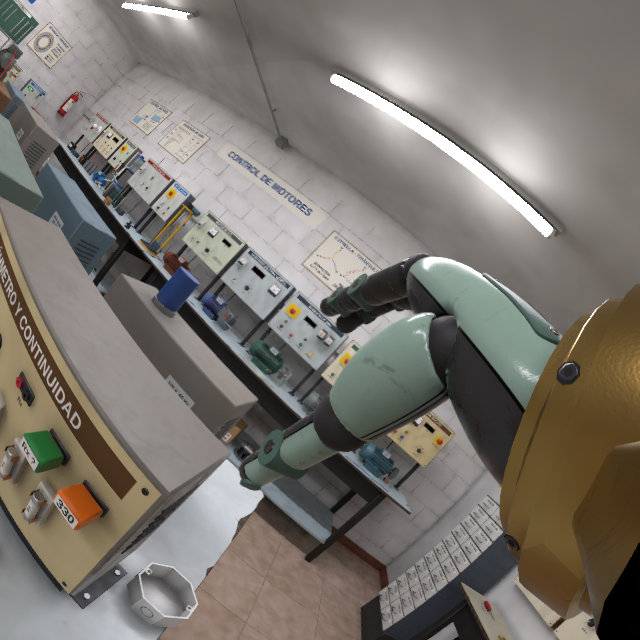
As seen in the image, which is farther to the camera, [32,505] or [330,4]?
[330,4]

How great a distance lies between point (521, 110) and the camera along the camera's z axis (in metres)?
1.009

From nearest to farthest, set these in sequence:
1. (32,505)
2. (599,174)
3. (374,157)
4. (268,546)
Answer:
(32,505), (599,174), (268,546), (374,157)

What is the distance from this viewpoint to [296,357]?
2.810 m

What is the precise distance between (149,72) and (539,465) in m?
5.896

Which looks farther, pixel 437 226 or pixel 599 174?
pixel 437 226

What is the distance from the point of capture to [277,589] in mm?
1466

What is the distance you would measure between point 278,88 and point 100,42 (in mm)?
3746

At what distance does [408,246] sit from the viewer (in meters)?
2.863

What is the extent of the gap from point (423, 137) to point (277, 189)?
173.2cm

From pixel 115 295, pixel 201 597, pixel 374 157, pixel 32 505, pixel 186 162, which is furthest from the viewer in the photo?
pixel 186 162

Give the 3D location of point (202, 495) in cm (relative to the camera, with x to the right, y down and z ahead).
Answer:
(-29.2, 43.6, 70.6)

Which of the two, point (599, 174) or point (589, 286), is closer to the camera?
point (599, 174)

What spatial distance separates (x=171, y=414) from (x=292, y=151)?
10.934 feet

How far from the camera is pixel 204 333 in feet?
7.360

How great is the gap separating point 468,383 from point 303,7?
83.24 inches

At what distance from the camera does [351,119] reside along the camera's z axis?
2.012 m

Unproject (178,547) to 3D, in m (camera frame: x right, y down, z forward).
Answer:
(-0.274, 0.441, 0.493)

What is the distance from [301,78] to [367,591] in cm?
394.9

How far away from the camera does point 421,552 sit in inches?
88.21

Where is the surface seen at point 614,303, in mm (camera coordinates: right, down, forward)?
(51, -3, 41)

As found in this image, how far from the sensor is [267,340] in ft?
9.358

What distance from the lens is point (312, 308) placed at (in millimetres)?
2445
